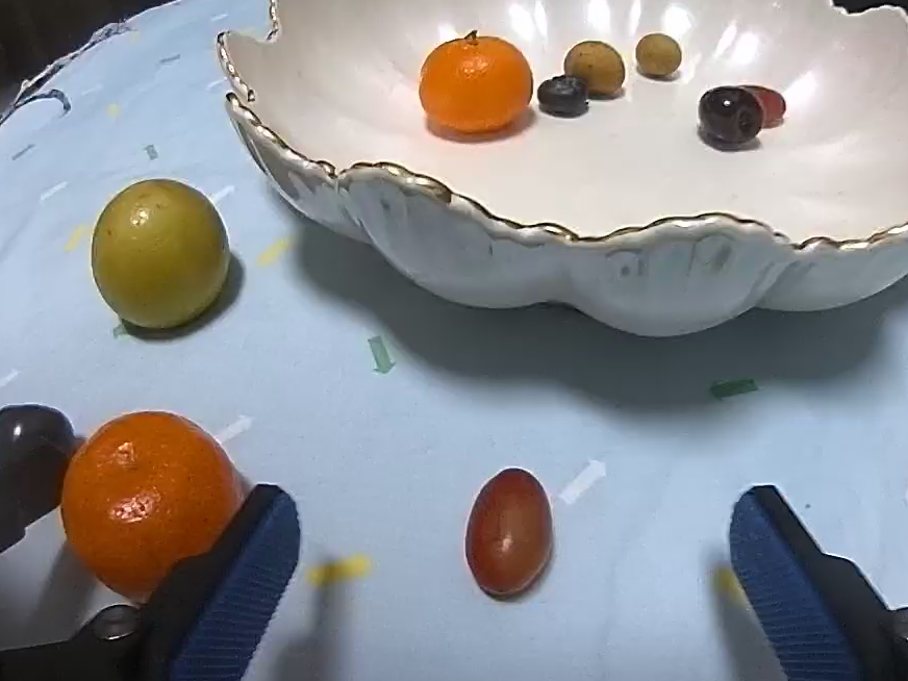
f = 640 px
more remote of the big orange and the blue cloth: The blue cloth.
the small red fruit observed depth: 133mm.
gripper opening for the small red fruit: 19mm.
